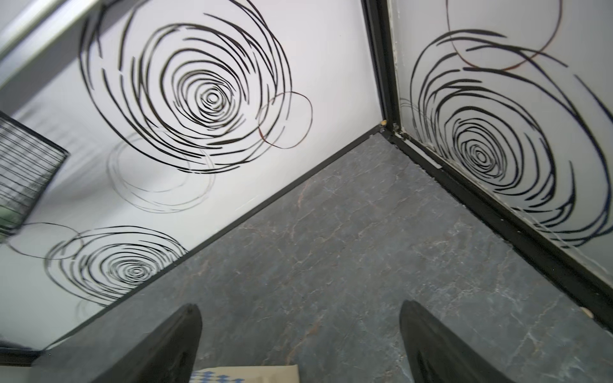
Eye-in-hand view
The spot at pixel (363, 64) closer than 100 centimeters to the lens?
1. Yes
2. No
1.
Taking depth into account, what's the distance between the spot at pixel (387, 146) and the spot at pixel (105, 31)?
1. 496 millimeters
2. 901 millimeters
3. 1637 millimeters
1.
